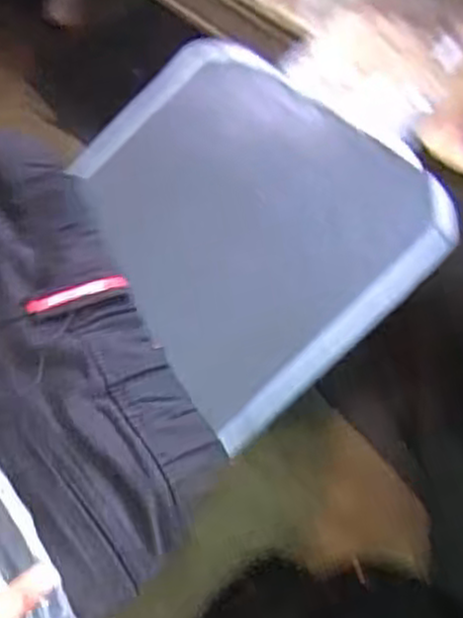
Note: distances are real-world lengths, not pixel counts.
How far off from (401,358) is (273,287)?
0.751 metres

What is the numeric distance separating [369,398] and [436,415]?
103 millimetres

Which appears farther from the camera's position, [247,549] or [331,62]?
[247,549]

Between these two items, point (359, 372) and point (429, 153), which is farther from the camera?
point (359, 372)

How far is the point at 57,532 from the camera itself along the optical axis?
429 millimetres

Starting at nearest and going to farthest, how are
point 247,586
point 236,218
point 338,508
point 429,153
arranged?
point 236,218 → point 429,153 → point 247,586 → point 338,508

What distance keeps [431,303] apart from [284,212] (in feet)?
2.369

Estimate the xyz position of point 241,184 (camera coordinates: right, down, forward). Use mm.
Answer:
(7, -91, 556)

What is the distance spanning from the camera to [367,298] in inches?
21.19

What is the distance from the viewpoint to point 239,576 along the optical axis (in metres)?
1.233

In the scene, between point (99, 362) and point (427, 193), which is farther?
point (427, 193)

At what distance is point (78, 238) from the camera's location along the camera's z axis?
1.698ft

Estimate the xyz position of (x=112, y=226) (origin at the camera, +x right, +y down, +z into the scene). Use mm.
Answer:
(-83, -58, 523)

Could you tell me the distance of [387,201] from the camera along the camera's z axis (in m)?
0.571

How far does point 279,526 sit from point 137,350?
827 millimetres

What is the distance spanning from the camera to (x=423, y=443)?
125.4 centimetres

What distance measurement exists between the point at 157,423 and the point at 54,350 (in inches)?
3.09

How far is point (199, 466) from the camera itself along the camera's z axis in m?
0.463

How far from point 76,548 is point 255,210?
0.258 metres

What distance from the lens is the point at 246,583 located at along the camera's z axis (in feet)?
3.991

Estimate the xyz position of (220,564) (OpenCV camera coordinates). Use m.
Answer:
(-0.021, 0.398, 1.241)

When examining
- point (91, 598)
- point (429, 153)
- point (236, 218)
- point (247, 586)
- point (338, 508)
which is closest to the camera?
point (91, 598)

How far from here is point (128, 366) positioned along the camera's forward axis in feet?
1.549
